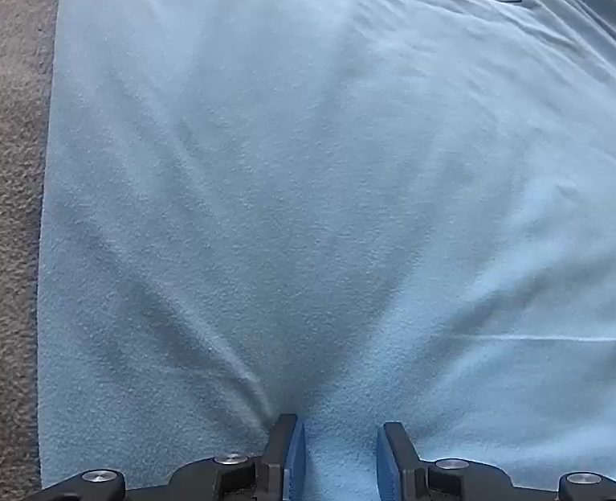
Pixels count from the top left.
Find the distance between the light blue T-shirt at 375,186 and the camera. Maybe 186 millimeters.
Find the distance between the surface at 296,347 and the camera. Maybe 145 millimeters.
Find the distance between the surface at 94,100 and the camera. Maybe 165 millimeters.
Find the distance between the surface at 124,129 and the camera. Maybe 163 millimeters.
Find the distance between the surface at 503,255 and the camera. Maybe 189 millimeters.
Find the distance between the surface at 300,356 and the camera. Maybe 144 millimeters.
